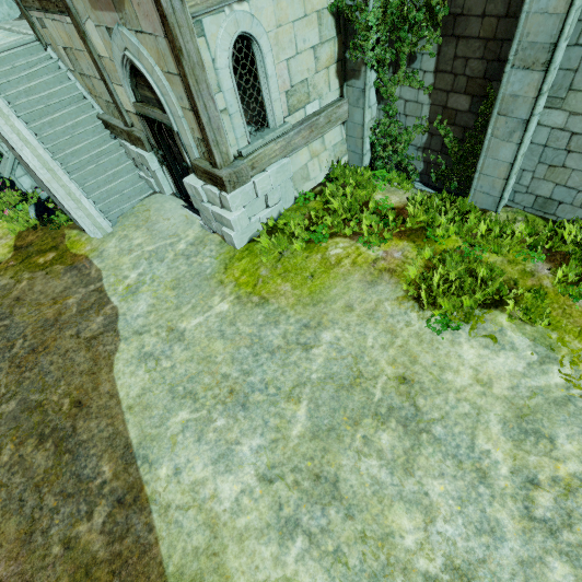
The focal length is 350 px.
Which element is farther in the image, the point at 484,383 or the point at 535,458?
the point at 484,383

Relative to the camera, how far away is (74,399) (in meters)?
6.64

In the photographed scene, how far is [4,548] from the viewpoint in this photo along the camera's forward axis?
5.23 metres

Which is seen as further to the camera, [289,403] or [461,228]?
[461,228]

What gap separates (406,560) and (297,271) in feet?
17.6

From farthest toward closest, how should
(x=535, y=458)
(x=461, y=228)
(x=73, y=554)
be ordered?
1. (x=461, y=228)
2. (x=73, y=554)
3. (x=535, y=458)

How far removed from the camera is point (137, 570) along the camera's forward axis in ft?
15.3

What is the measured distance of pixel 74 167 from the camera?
10636 mm

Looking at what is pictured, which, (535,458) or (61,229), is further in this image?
(61,229)

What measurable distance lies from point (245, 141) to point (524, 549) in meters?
8.27

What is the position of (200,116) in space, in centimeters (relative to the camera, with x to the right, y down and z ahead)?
(-168, -325, 677)

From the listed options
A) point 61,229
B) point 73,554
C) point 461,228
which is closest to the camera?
point 73,554

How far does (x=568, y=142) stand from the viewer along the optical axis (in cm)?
649

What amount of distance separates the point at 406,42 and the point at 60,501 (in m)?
10.8

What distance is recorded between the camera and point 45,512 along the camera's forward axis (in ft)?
18.0

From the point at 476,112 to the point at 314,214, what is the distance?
4.00 m

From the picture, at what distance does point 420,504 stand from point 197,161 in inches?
304

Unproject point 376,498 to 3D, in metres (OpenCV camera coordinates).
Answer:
(1.20, 2.89, 4.71)

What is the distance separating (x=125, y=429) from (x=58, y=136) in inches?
364

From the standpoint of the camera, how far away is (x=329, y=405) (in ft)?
18.8

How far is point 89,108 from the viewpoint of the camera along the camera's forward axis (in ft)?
36.7

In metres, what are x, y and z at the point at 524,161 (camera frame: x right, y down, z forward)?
(4.79, -2.64, 7.17)

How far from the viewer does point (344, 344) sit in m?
6.44
